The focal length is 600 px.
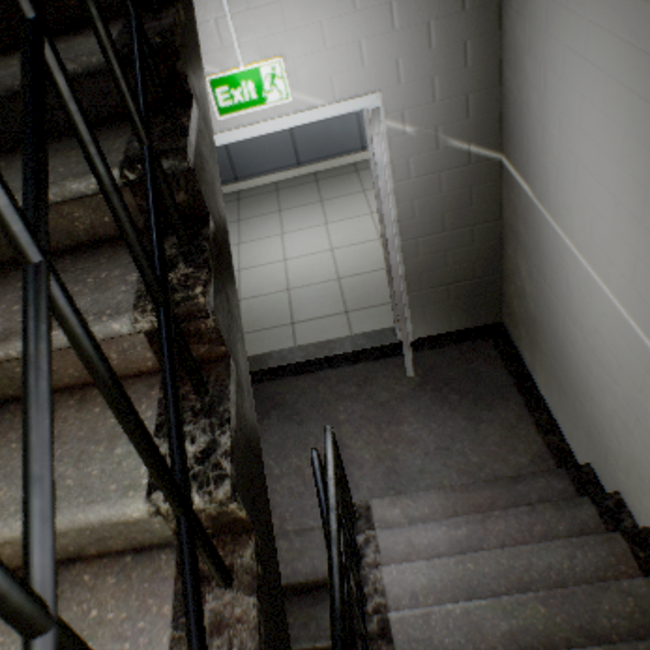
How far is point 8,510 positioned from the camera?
1079mm

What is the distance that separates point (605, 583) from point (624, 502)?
74cm

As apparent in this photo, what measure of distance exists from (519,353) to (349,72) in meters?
2.52

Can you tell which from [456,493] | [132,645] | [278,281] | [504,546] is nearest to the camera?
[132,645]

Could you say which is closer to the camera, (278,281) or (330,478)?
(330,478)

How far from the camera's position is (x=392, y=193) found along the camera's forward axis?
4.15m

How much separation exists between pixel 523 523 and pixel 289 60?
115 inches

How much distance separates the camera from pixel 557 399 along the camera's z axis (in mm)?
4234

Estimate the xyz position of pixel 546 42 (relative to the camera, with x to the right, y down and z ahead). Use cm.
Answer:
(106, -139, 300)

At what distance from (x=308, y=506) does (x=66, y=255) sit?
3.17 meters

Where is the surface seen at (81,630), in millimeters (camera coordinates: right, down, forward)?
(-447, 551, 1082)

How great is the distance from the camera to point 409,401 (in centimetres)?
468

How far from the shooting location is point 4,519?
41.9 inches

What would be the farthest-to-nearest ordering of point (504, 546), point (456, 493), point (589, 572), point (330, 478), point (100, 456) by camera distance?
point (456, 493) > point (504, 546) > point (589, 572) > point (330, 478) > point (100, 456)

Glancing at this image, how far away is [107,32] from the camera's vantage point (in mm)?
991

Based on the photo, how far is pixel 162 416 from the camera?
1.18 m

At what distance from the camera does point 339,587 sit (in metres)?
1.93

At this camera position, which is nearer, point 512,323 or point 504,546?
point 504,546

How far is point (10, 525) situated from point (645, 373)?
8.91 ft

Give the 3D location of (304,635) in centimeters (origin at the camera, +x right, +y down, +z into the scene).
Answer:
(-15, 185, 376)

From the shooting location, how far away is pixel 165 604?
1.10 m

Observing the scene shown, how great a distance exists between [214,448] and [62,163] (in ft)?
2.55

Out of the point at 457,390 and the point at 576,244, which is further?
the point at 457,390
